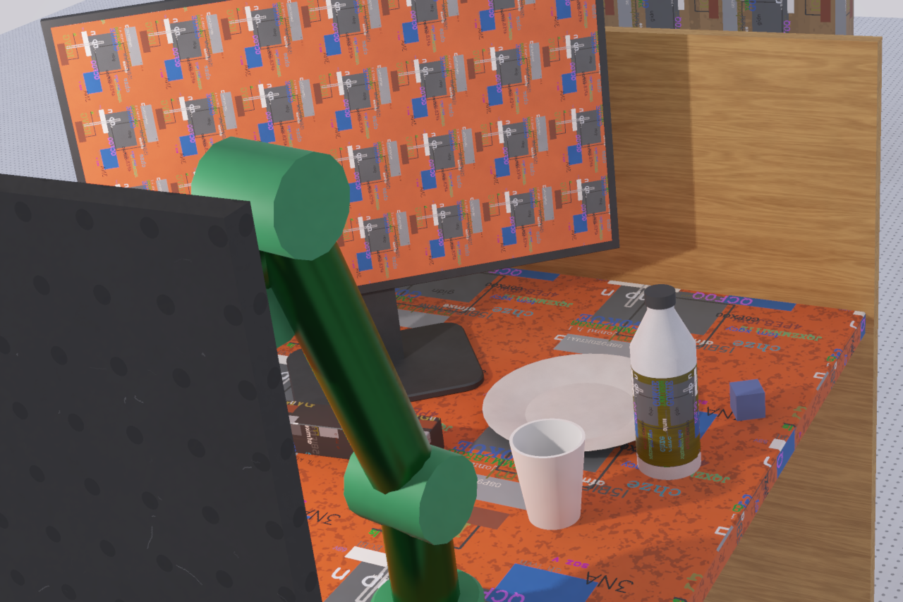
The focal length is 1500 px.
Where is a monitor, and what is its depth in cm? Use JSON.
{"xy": [396, 103], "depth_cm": 163.4}
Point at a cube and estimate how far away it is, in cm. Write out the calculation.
Location: (747, 400)
Opposite edges: (745, 381), (749, 419)
Apparent size = √((749 - 745)² + (419 - 381)²) = 38 px
Real size ≈ 4.0 cm
Depth = focal length · real size / apparent size = 1500 · 4.0 / 38 = 157.9 cm
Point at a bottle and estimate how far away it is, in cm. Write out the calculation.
Location: (665, 390)
Opposite edges: (659, 284), (669, 480)
Apparent size = √((669 - 659)² + (480 - 284)²) = 196 px
Real size ≈ 20.2 cm
Depth = focal length · real size / apparent size = 1500 · 20.2 / 196 = 154.6 cm
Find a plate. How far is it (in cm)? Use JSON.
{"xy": [568, 397], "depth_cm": 166.1}
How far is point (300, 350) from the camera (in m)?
1.824
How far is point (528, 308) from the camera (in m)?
1.884
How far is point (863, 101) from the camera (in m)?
1.666
